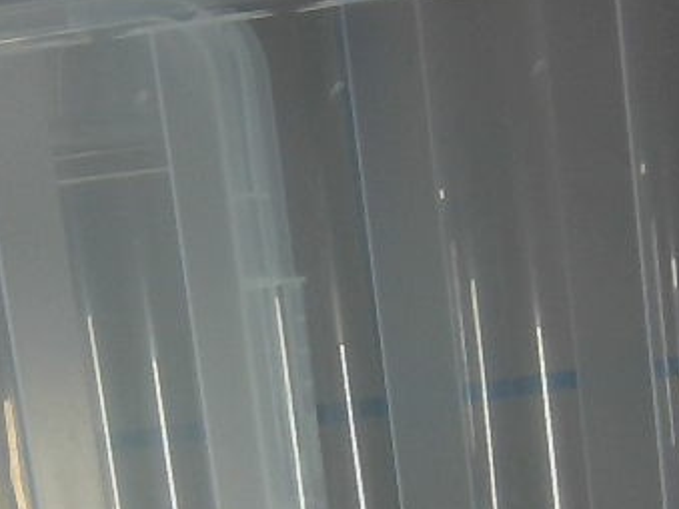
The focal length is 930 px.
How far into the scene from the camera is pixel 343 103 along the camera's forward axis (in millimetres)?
478

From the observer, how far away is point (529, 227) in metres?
0.47

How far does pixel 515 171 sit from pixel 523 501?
171 millimetres

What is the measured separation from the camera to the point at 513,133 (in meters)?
0.47

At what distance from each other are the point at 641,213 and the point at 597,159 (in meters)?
0.04

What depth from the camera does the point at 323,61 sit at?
47.9 centimetres

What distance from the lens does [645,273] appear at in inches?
18.44

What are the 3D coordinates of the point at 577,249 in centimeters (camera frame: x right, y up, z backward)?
(12.1, 0.3, -47.1)

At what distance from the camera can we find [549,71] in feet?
1.54

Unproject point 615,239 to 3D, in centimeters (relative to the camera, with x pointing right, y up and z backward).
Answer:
(14.0, 0.8, -46.9)

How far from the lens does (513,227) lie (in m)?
0.47

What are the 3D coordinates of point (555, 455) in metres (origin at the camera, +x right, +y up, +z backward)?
(0.112, -0.104, -0.472)

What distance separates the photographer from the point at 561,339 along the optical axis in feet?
1.55

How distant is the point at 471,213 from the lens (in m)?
0.47
